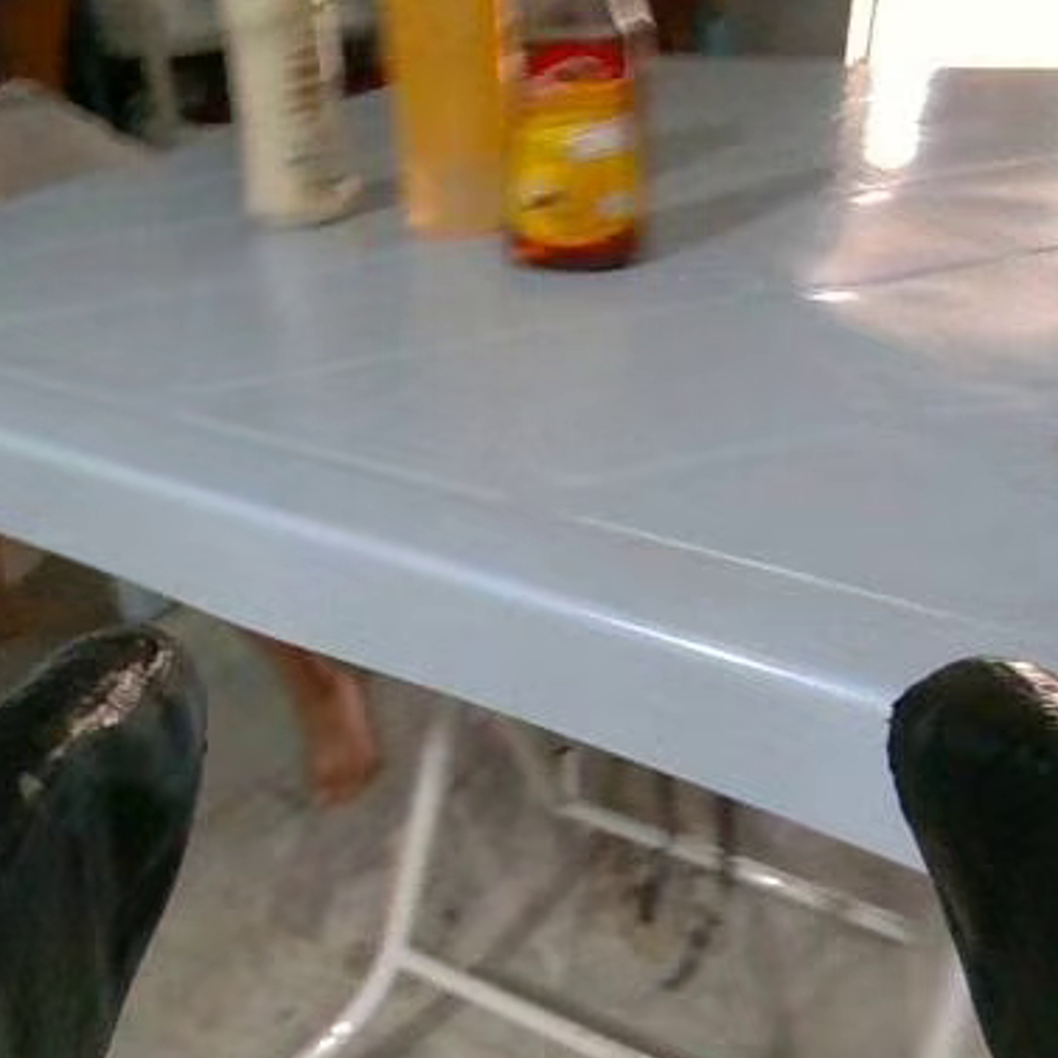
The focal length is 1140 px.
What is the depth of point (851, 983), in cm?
103.3
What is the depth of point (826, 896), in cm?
109.4
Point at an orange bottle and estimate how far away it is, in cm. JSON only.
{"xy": [576, 164], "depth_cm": 39.8}
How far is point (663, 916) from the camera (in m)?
1.107
